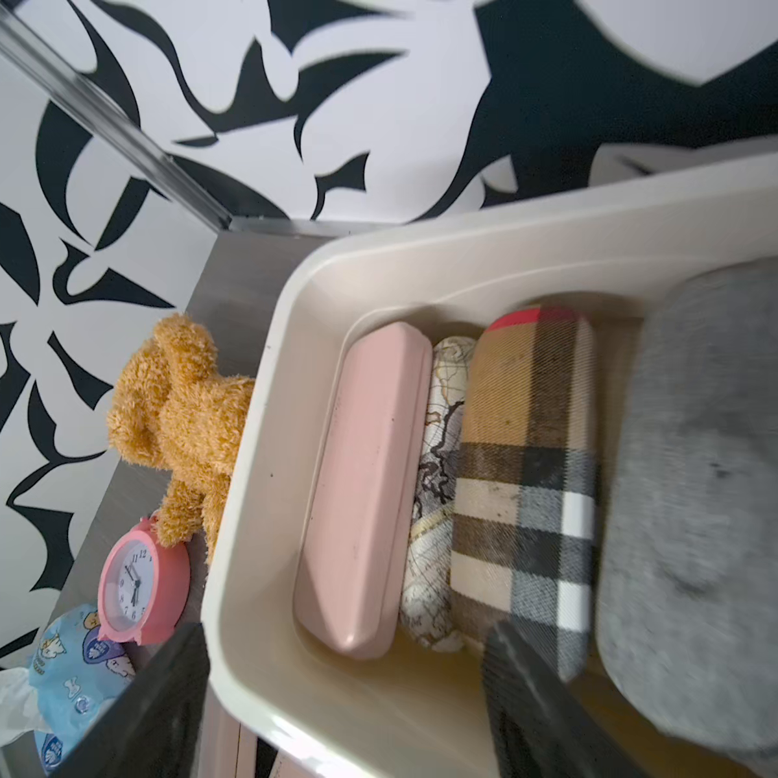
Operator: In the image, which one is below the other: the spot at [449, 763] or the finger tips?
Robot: the spot at [449, 763]
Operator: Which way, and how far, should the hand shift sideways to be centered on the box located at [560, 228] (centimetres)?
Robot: right: 8.6 cm
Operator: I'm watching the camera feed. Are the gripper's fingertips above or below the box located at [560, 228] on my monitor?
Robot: below
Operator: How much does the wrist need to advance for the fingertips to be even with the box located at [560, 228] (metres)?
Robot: 0.134 m
